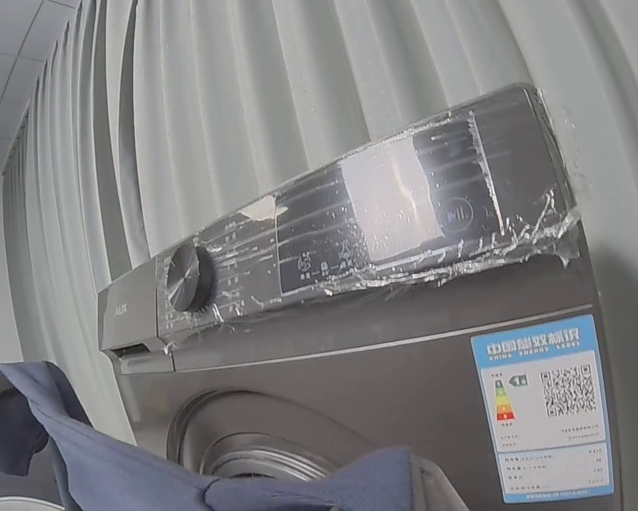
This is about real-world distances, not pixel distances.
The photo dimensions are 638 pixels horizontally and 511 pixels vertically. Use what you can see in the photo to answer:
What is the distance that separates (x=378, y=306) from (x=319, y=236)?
0.060 meters

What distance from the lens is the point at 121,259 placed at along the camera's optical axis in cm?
150.0

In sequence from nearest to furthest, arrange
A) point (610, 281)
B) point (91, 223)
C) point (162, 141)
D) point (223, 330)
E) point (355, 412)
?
1. point (355, 412)
2. point (223, 330)
3. point (610, 281)
4. point (162, 141)
5. point (91, 223)

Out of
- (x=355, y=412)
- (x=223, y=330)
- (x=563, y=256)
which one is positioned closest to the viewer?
(x=563, y=256)

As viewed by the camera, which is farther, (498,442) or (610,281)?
(610,281)

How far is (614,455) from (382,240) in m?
0.183

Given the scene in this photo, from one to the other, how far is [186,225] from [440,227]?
1.130 m

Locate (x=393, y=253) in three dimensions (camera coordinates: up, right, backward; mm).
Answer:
(1, 42, -196)

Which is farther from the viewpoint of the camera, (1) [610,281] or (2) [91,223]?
(2) [91,223]

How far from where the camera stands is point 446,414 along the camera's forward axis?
190 millimetres

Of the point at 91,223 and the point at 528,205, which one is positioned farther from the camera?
the point at 91,223

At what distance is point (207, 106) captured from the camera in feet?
3.631

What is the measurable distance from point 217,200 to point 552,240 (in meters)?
1.060

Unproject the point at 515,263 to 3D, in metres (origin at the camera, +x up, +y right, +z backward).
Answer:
(-0.003, 0.099, -0.162)

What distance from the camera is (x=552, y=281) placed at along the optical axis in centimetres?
15.2

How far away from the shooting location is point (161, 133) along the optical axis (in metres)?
1.273

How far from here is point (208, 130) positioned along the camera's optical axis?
3.614 feet

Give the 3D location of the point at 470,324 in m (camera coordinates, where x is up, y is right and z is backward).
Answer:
(-0.038, 0.082, -0.179)

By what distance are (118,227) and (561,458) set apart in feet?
5.619

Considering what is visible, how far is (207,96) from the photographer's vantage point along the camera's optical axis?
1109 mm

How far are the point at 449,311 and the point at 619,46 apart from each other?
749 millimetres

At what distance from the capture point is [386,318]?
0.685ft

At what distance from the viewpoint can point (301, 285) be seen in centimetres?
23.8
